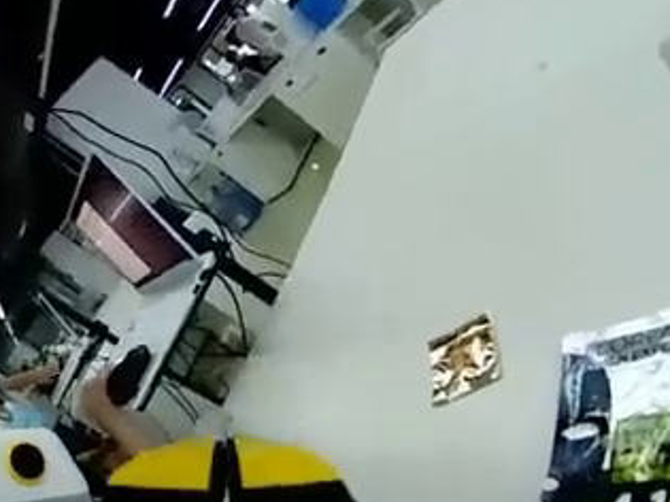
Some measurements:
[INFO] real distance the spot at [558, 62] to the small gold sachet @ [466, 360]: 36.2 cm
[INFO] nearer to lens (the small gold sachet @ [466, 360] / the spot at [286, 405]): the small gold sachet @ [466, 360]
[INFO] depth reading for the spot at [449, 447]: 29.8 cm
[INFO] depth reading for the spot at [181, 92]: 509.4 cm
